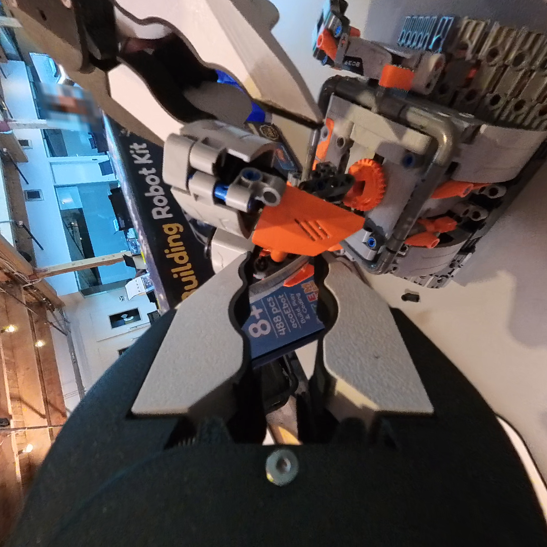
1. How far is pixel x=301, y=372 from me, looking through this camera?
[1] 1.436 meters
[2] 0.922 meters
[3] 0.592 meters
[1] 1.436 meters
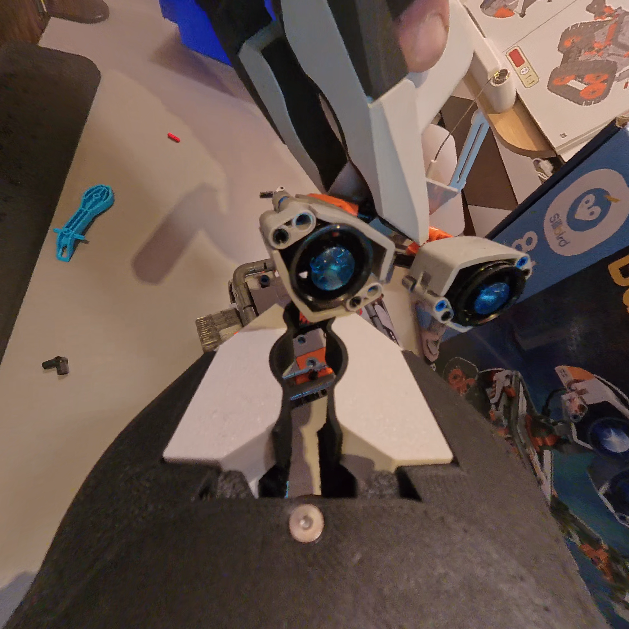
2. How far is pixel x=336, y=619 from me, looking through this camera?
[1] 0.039 meters
[2] 0.333 meters
[3] 0.162 meters
[4] 0.079 meters
[1] 0.039 meters
